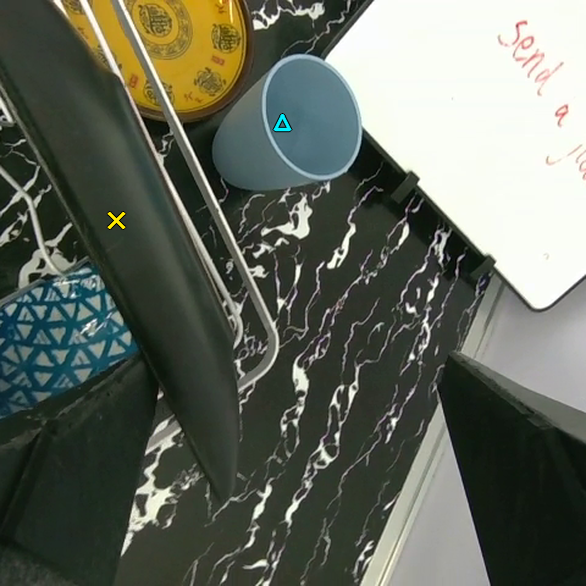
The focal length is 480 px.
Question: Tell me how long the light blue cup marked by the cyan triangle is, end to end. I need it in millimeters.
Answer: It's 112mm long.

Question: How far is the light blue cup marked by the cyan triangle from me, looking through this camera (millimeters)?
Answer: Maybe 358mm.

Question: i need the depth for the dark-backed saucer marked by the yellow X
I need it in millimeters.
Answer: The depth is 105mm.

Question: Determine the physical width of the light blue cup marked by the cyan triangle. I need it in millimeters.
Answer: About 77mm, judging by the image.

